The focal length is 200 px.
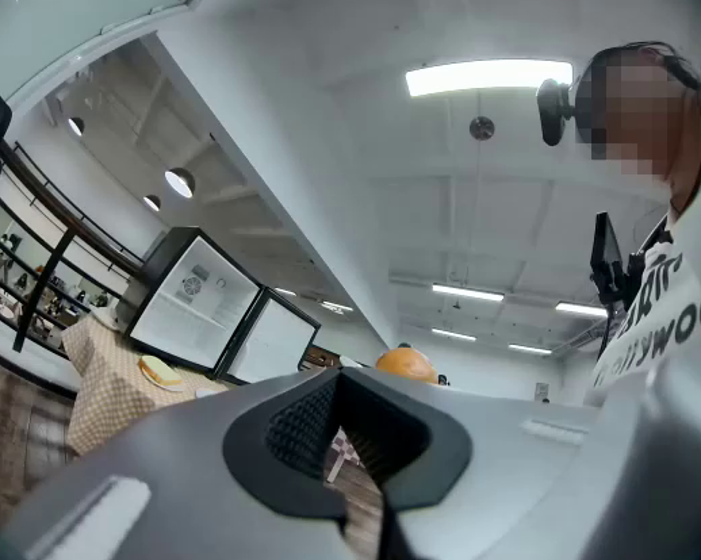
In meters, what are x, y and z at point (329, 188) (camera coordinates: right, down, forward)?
(-0.282, -1.243, 2.607)

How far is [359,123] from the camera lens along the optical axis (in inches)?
97.70

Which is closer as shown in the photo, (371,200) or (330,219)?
(330,219)

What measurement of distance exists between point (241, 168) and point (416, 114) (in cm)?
221.2

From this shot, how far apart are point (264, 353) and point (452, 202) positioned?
3.387 metres

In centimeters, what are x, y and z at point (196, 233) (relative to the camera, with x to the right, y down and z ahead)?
(-57.9, -17.2, 64.6)

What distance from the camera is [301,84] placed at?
1731mm

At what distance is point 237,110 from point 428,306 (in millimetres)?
6214

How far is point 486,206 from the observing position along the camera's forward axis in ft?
9.289

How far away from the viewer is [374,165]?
3.037m

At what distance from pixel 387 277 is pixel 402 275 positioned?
1.505 ft

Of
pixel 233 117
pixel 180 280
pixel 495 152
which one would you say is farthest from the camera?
pixel 495 152

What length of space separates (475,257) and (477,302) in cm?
162.1

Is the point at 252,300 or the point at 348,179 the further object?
the point at 348,179

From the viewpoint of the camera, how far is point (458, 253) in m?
3.981

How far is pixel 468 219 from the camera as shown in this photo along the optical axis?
320.4cm

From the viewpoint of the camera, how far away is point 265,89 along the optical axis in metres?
1.422

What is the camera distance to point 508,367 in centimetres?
542.6

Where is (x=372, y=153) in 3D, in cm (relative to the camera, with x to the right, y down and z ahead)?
(35.9, -196.9, 284.5)

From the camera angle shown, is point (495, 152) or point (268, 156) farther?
point (495, 152)

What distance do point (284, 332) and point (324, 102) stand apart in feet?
9.184

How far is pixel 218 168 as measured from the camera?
12.570ft

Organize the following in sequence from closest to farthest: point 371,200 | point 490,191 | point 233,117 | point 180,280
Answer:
point 180,280, point 233,117, point 490,191, point 371,200
